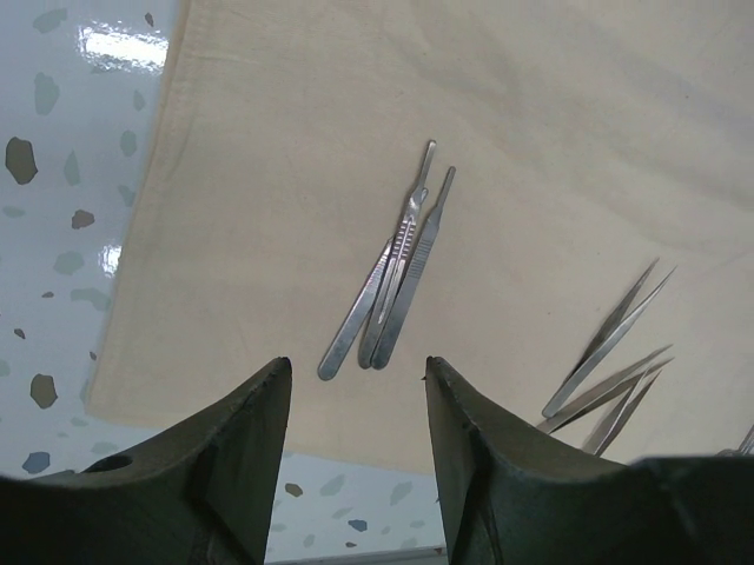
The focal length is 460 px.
How far do the fingertips need to slide left or right to match up with the thin silver instrument at [394, 324]?
Close to 1.4 centimeters right.
gripper pushed 6 centimeters where it points... still short of the thin silver instrument at [394, 324]? Return a boolean.
True
Compute the lateral displacement of the cloth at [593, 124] from the center of the fingertips.
Roughly 12.7 centimeters right.
How far away along the pointing direction is the cloth from the gripper fingertips?
Approximately 15.9 centimeters.
